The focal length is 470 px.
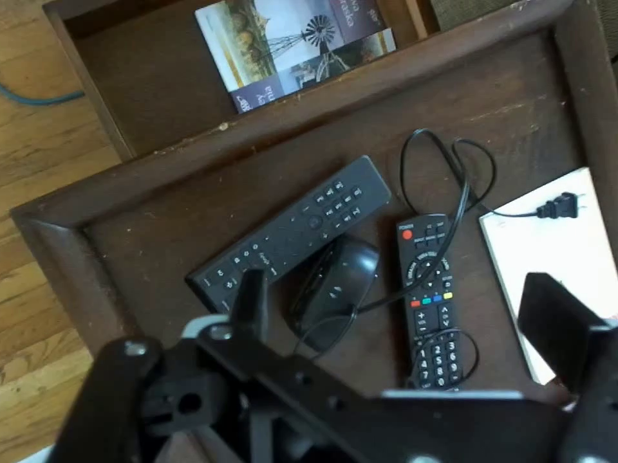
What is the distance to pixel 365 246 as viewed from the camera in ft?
1.30

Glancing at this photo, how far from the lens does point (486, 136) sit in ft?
1.45

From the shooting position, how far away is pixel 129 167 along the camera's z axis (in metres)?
0.34

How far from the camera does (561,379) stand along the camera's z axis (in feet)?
0.45

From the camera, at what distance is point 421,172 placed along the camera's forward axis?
0.43 metres

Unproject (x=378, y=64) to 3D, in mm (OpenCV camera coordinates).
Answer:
(55, -134, 380)

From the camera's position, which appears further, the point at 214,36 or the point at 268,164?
the point at 214,36

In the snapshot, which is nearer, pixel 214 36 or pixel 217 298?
pixel 217 298

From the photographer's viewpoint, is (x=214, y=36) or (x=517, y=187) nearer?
(x=517, y=187)

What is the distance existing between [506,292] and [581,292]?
8.8cm

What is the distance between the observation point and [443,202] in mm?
441

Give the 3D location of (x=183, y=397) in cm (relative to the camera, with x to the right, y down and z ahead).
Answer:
(-3.0, 4.0, 11.2)

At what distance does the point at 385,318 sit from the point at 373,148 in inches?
6.14

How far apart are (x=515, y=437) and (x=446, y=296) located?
350mm

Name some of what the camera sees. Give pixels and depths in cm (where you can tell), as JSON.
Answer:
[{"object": "white book", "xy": [557, 257], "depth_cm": 47.5}, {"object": "cable", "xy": [378, 305]}, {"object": "dark wooden side table", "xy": [100, 283], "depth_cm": 35.8}]

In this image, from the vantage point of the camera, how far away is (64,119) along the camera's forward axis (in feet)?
3.05

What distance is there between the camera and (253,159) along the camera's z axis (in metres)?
0.39

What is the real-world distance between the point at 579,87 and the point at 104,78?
1.622 ft
